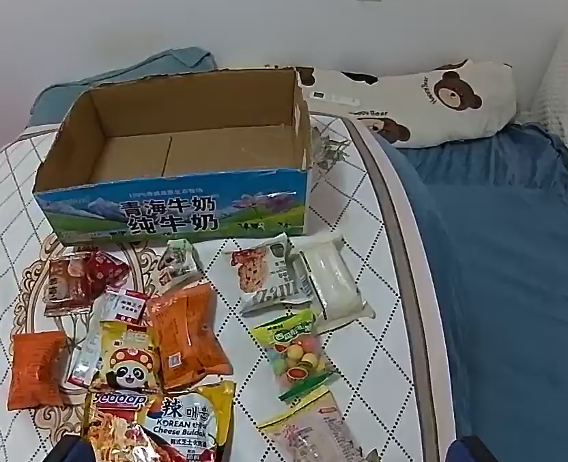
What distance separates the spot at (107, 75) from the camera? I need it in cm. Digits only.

140.6

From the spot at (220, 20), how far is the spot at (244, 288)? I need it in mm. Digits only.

1037

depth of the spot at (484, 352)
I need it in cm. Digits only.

90.7

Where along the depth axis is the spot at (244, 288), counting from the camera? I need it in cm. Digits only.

63.1

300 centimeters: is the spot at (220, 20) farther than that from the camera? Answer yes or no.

no

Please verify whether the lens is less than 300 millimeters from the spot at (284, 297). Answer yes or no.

no

